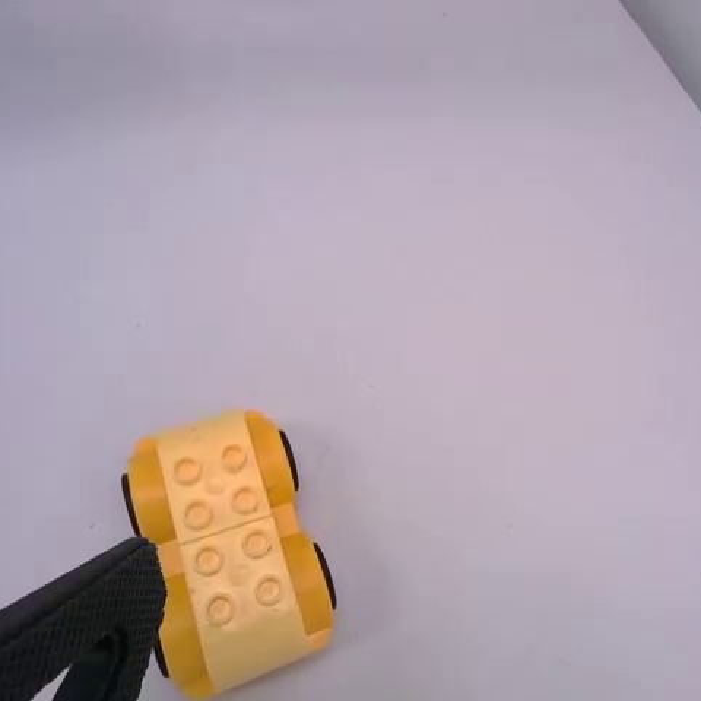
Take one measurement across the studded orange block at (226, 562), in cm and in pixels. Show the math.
True size ≈ 8.8 cm
Endpoints: (186, 427), (260, 673)
Apparent size = √((260 - 186)² + (673 - 427)²) = 257 px
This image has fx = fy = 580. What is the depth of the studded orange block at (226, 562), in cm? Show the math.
Depth = focal length × true size / apparent size = 580 × 8.8 / 257 = 19.9 cm
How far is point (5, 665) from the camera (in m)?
0.063
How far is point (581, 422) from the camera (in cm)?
29.7
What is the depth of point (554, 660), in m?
0.240
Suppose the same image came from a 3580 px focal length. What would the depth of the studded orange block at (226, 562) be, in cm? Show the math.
Depth = focal length × true size / apparent size = 3580 × 8.8 / 257 = 122.6 cm
